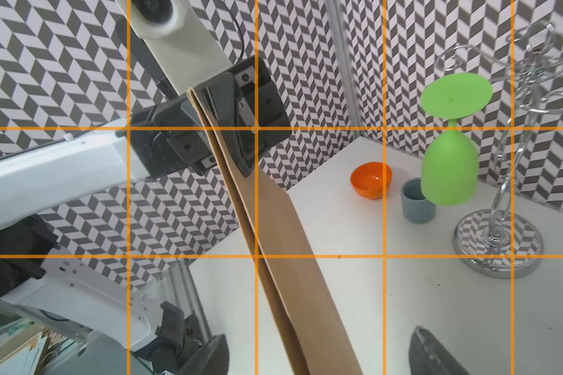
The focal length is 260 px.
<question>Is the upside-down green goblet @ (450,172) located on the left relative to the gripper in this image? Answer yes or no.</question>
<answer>no</answer>
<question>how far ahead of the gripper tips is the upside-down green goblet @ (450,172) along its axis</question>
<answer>about 28.5 cm</answer>
